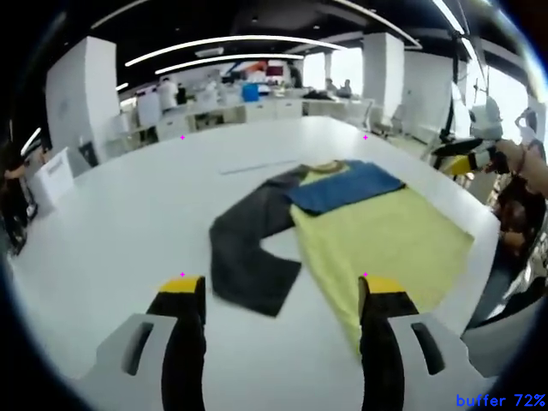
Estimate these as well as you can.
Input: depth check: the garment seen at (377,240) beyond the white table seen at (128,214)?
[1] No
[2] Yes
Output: 1
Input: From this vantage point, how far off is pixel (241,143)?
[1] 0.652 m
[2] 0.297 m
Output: 1
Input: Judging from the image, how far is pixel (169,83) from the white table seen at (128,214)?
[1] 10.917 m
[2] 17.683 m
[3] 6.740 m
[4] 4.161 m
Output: 4
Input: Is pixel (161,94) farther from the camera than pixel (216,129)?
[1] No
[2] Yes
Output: 2
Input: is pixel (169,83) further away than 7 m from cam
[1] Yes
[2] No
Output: 2
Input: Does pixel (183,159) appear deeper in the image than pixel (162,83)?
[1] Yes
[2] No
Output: 2
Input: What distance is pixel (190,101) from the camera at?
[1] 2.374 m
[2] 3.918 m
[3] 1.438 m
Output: 2
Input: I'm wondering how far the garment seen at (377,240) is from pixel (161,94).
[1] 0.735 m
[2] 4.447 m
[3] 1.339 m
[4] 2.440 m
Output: 2
